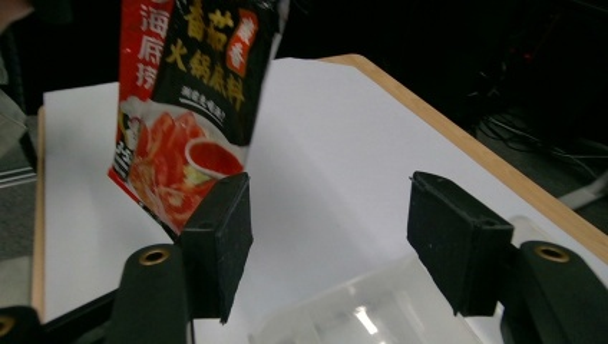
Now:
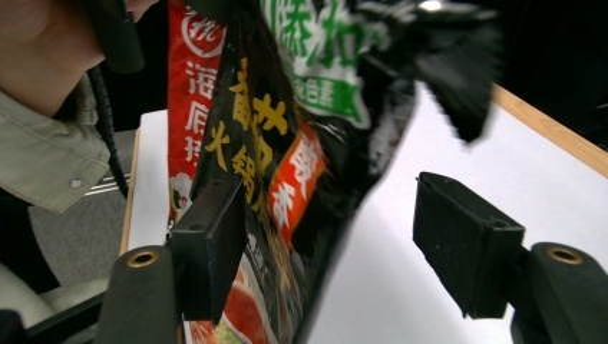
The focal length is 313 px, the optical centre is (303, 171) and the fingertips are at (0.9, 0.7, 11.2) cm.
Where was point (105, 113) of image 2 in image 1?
[15, 81]
